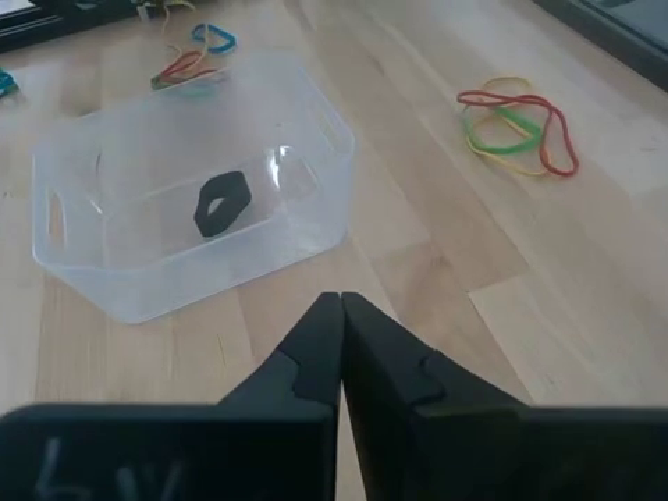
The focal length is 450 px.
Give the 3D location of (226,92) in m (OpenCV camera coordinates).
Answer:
(-0.082, -0.120, 0.337)

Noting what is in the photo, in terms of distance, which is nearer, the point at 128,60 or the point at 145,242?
the point at 145,242

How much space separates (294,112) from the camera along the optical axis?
0.41 m

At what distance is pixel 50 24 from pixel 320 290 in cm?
54.3

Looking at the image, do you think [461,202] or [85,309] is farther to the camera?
[461,202]

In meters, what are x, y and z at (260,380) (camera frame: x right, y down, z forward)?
(-0.011, 0.019, 0.065)

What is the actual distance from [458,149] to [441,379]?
33.3cm

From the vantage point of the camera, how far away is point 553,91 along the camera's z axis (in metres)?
0.41

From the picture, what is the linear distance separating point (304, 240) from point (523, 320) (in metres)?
0.14

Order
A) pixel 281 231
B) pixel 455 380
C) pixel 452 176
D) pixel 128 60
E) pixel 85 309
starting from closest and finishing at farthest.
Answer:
pixel 455 380 < pixel 281 231 < pixel 85 309 < pixel 452 176 < pixel 128 60

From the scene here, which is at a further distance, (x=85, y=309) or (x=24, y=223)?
(x=24, y=223)

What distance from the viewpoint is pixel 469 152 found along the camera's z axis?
14.66 inches

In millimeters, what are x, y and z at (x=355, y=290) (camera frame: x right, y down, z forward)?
(13, 26, 300)

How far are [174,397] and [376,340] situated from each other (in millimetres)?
219

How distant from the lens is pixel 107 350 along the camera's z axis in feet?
0.93

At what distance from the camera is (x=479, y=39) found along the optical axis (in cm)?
47.1

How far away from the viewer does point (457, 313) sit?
285mm

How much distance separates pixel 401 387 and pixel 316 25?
1.747 ft

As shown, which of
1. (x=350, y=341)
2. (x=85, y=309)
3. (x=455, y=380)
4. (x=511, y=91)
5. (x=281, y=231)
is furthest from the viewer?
(x=511, y=91)

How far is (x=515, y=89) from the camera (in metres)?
0.42

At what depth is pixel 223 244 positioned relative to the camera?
10.46 inches

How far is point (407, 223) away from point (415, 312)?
7.3 cm

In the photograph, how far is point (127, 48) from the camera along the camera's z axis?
529mm
